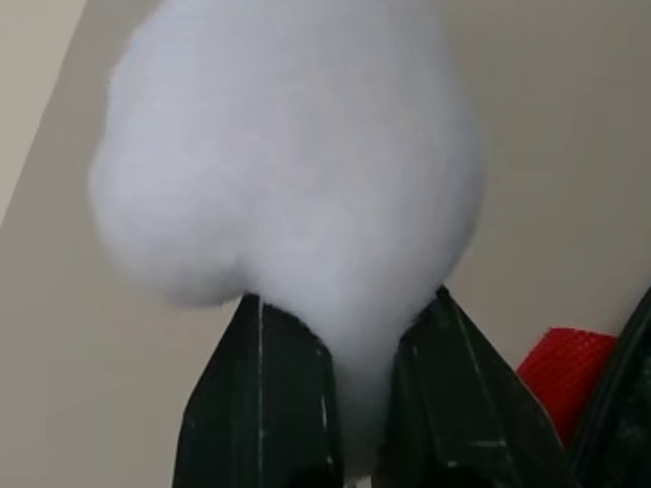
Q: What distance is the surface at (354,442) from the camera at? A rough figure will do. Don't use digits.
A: seven centimetres
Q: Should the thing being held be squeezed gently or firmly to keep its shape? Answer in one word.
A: Gently
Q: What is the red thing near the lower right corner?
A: A piece of red textured material
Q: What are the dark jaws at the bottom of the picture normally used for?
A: Gripping and holding things
